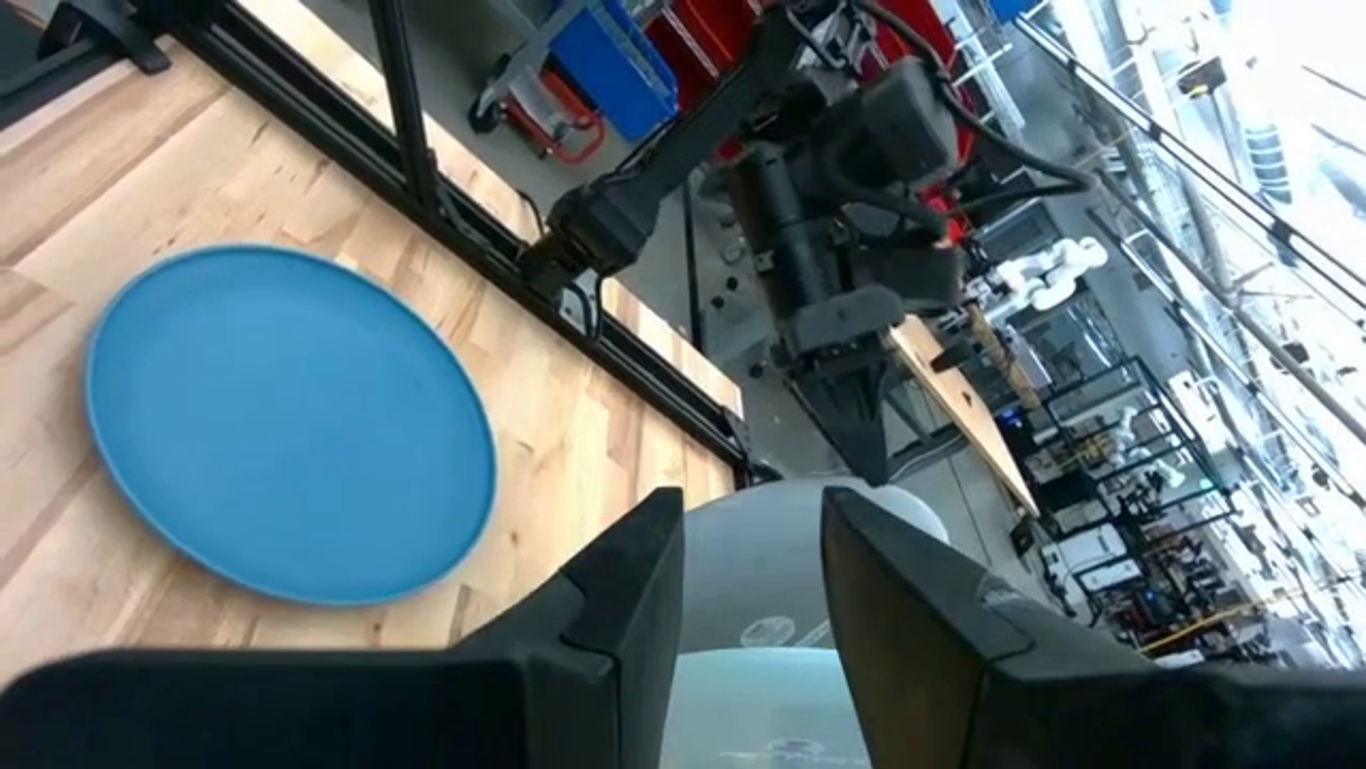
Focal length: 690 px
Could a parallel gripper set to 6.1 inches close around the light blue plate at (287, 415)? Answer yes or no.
no

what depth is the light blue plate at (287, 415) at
45.0 centimetres, roughly.

